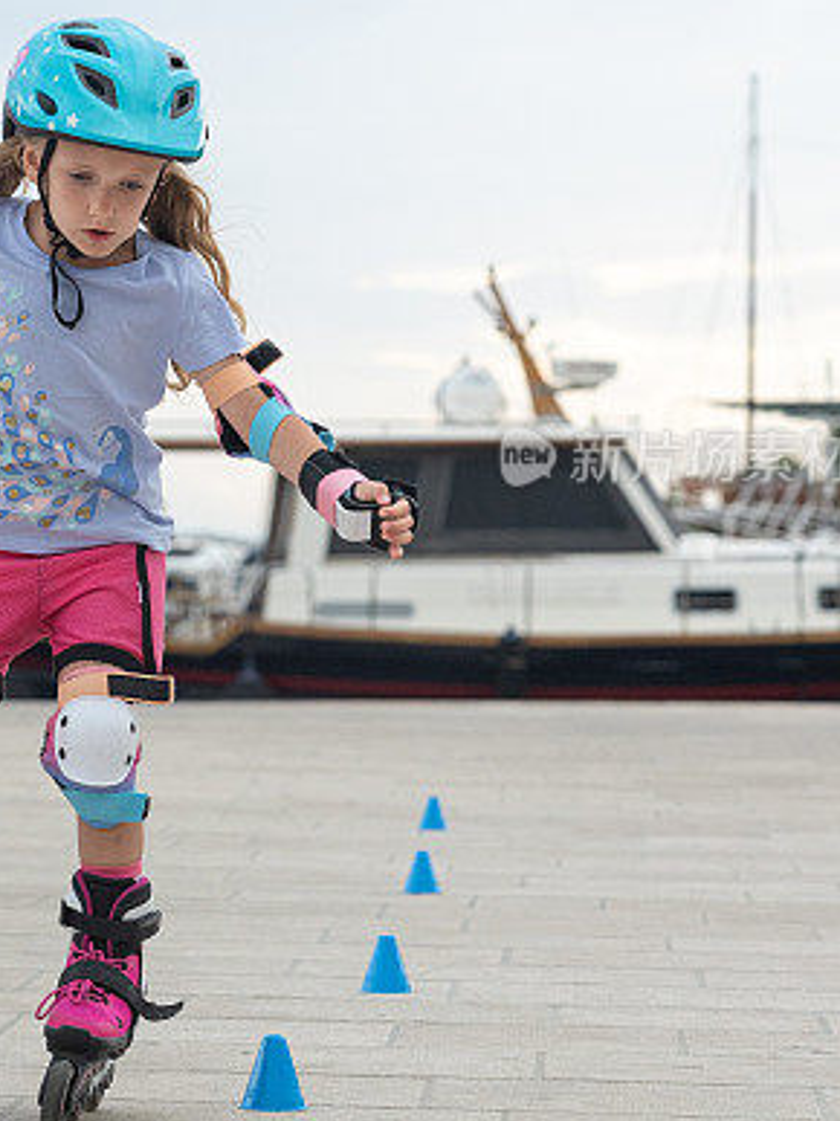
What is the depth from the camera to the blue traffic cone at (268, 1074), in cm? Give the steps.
Opposite edges: (272, 1034), (272, 1114)
Actual span parallel to the image plane ~ 13.7 cm
Apparent span = 1114 - 1034 = 80 px
Focal length ~ 2910 px
Depth = focal length * actual span / apparent span = 2910 * 13.7 / 80 = 498.3 cm
